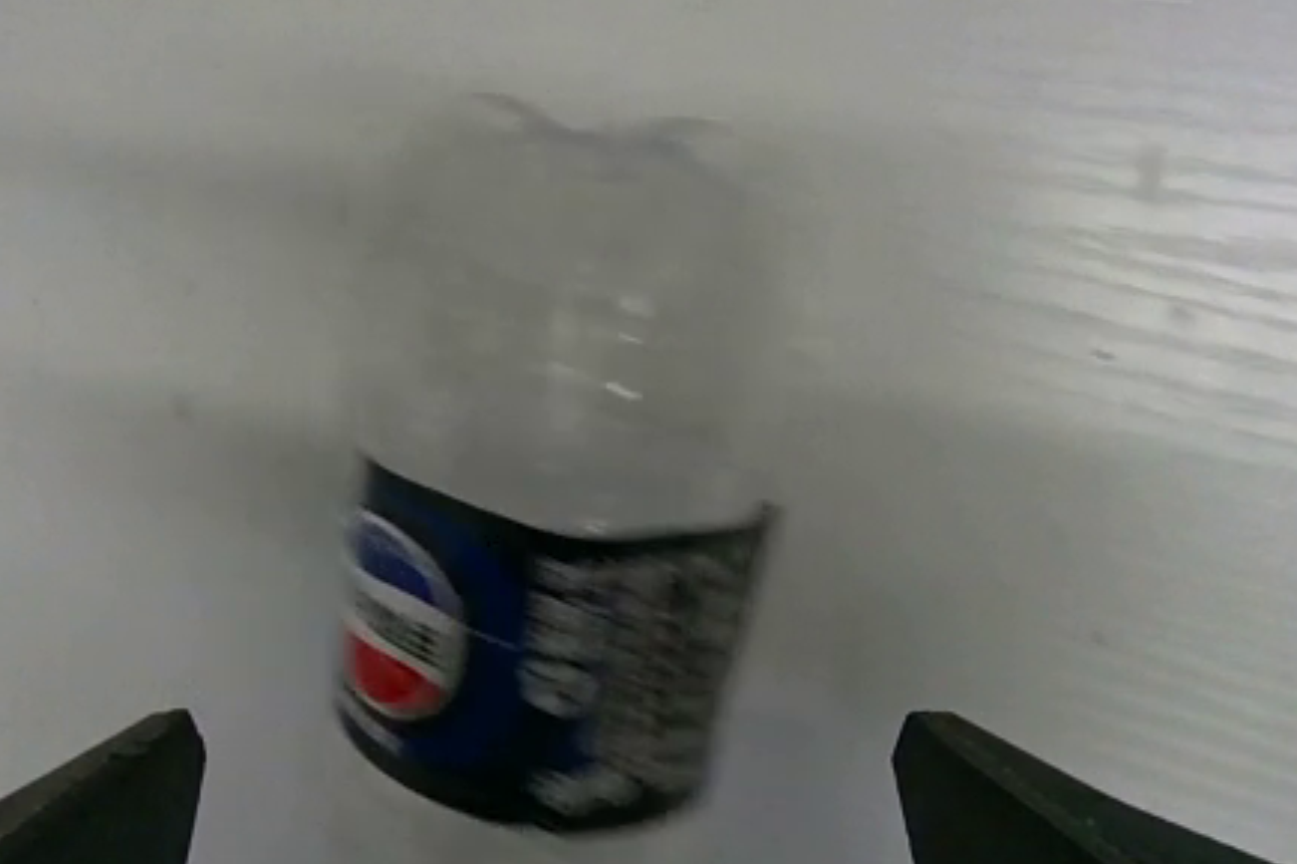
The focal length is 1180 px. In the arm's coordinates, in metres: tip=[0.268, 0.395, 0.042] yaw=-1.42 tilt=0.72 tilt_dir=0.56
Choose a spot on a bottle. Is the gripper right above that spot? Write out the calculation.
Bottle: at (518, 279)
Spot straight below the gripper: (545, 739)
Error right in the image ≈ -0.020 m
Error up in the image ≈ 0.059 m
Image right, in the arm's axes = (cos(yaw), sin(yaw)) = (cos(-1.42), sin(-1.42)) = (0.150, -0.989)
Image up, in the arm's axes = (-sin(yaw), cos(yaw)) = (0.989, 0.150)
Move = error right × image right + error up × image up = -0.020 × (0.150, -0.989) + 0.059 × (0.989, 0.150) = (0.055, 0.029) m
Goal = tip + move = (0.268, 0.395) + (0.055, 0.029) = (0.323, 0.424) m
Length of the move = √(0.055² + 0.029²) = 0.062 m
Lined up (within 0.02 m)? 0.062 ≥ 0.02, so no
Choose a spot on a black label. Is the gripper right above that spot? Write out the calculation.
Black label: at (530, 674)
Spot straight below the gripper: (545, 739)
Error right in the image ≈ -0.001 m
Error up in the image ≈ 0.009 m
Image right, in the arm's axes = (cos(yaw), sin(yaw)) = (cos(-1.42), sin(-1.42)) = (0.150, -0.989)
Image up, in the arm's axes = (-sin(yaw), cos(yaw)) = (0.989, 0.150)
Move = error right × image right + error up × image up = -0.001 × (0.150, -0.989) + 0.009 × (0.989, 0.150) = (0.009, 0.002) m
Goal = tip + move = (0.268, 0.395) + (0.009, 0.002) = (0.277, 0.397) m
Length of the move = √(0.009² + 0.002²) = 0.009 m
Lined up (within 0.02 m)? 0.009 < 0.02, so yes
